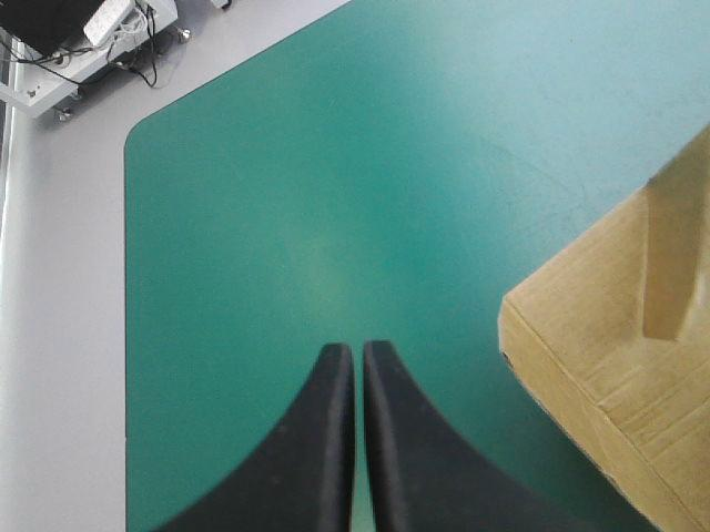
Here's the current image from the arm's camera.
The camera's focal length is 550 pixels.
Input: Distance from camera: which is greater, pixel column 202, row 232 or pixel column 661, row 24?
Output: Pixel column 202, row 232 is farther.
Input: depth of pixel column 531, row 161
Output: It's about 42.4 cm away.
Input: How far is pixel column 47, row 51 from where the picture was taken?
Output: Estimated at 260.7 cm.
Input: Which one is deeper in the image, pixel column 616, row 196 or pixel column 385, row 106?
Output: Farther: pixel column 385, row 106
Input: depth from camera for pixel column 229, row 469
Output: 43.8 cm.
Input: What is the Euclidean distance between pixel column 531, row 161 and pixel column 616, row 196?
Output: Best guess: 6.7 cm.
